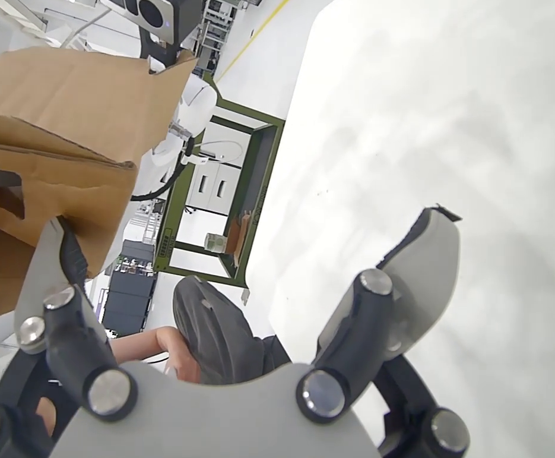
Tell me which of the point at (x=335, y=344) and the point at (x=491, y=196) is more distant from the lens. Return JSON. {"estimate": "point at (x=491, y=196)"}
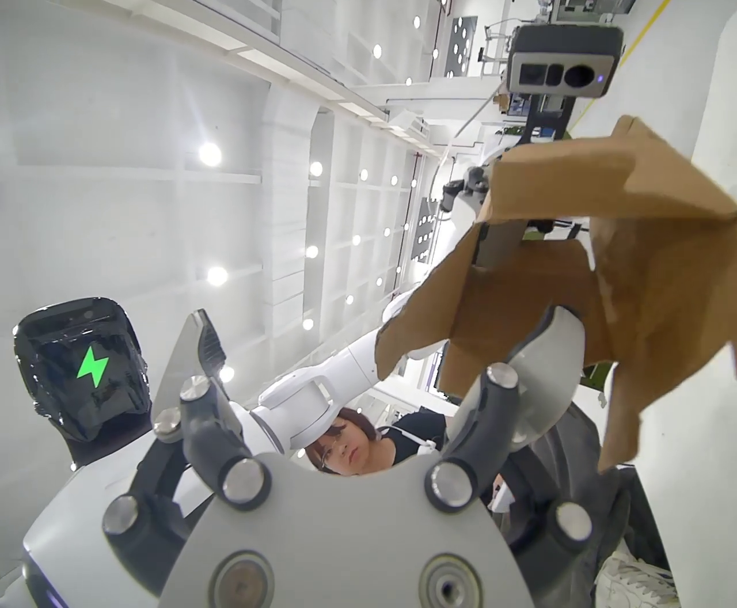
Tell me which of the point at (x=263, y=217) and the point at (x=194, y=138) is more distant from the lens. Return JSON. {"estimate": "point at (x=263, y=217)"}
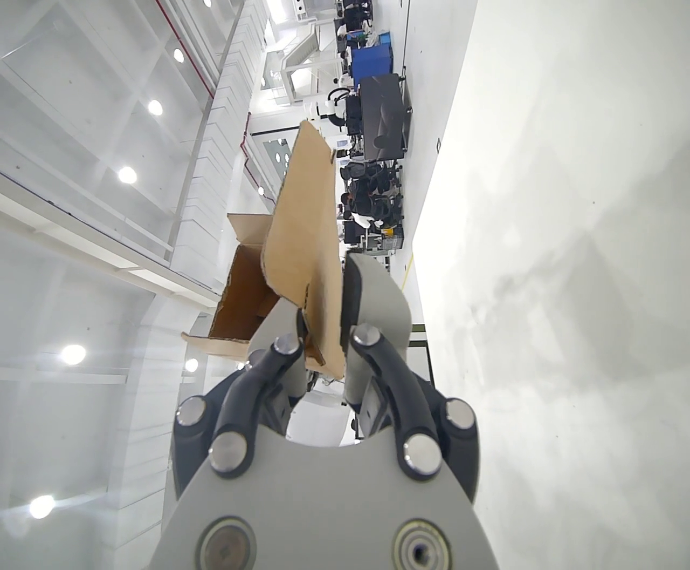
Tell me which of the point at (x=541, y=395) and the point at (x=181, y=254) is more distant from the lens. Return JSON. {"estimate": "point at (x=181, y=254)"}
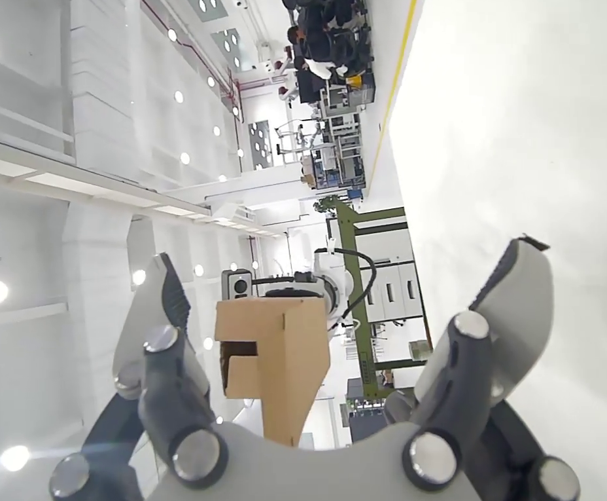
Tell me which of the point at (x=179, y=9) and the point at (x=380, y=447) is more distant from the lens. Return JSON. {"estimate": "point at (x=179, y=9)"}
